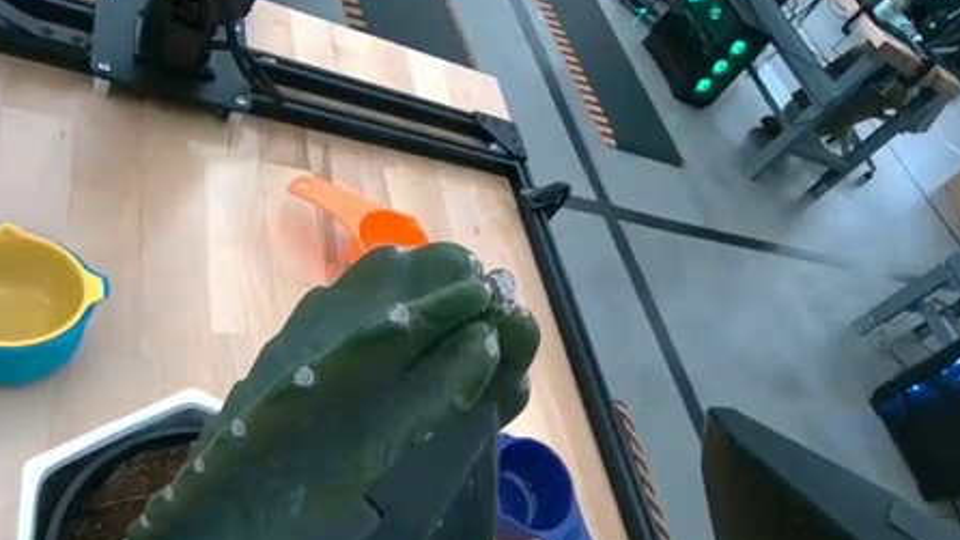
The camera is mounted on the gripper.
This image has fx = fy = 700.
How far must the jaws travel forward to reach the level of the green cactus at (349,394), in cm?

5.6cm along the approach axis.

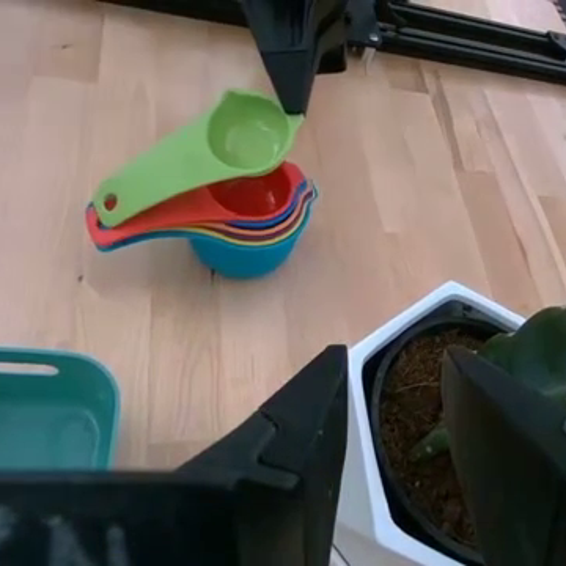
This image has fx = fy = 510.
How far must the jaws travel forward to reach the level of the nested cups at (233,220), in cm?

21.7cm along the approach axis.

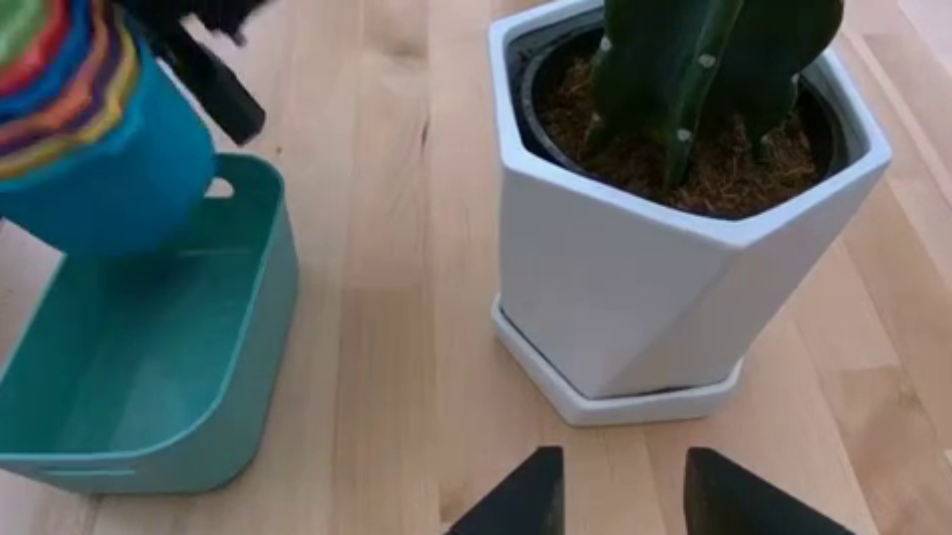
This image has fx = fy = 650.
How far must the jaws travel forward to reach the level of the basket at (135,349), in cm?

19.5cm along the approach axis.

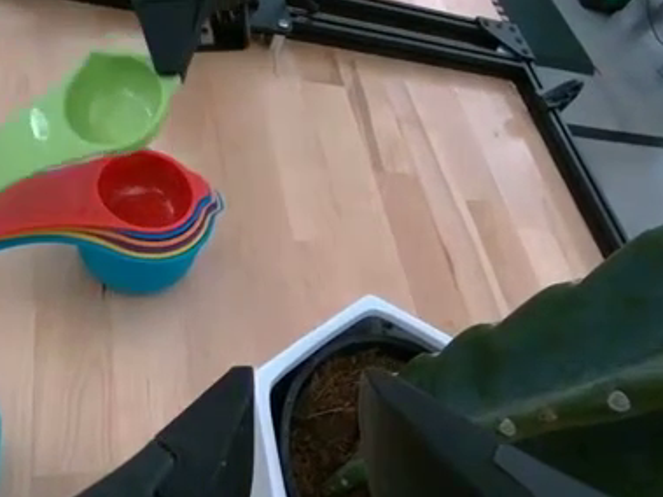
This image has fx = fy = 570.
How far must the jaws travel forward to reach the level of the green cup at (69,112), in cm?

19.7cm along the approach axis.

